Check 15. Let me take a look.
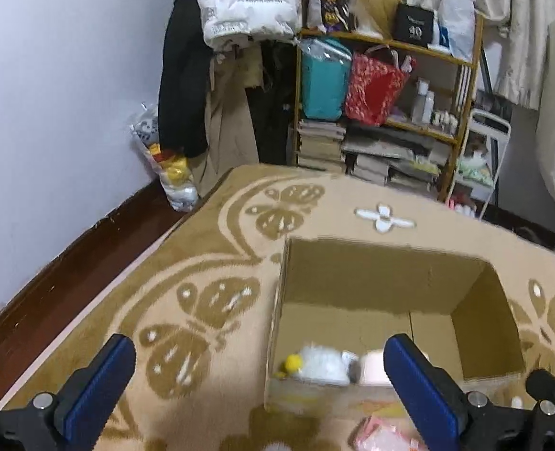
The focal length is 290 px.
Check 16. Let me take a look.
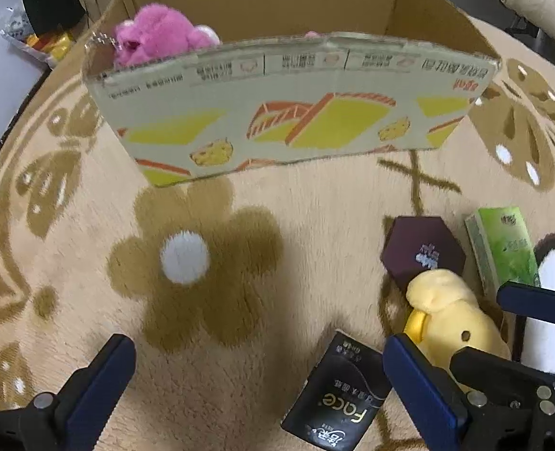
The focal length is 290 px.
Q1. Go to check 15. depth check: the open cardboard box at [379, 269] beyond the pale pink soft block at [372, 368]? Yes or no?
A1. Yes

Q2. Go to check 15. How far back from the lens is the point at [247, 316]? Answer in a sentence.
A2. It's 346 millimeters away.

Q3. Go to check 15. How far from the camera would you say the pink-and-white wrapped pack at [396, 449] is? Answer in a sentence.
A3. The pink-and-white wrapped pack at [396, 449] sits about 198 millimeters away.

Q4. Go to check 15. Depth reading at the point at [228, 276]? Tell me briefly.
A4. Roughly 411 millimeters.

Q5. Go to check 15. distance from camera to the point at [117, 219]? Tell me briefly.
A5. Close to 1146 millimeters.

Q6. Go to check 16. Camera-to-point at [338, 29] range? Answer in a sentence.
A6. I'd estimate 241 millimeters.

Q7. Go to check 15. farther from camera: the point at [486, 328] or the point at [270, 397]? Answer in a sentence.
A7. That would be the point at [486, 328].

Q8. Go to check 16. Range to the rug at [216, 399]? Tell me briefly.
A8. Somewhere near 148 millimeters.

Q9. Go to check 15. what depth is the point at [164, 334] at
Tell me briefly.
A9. Depth: 324 millimeters.

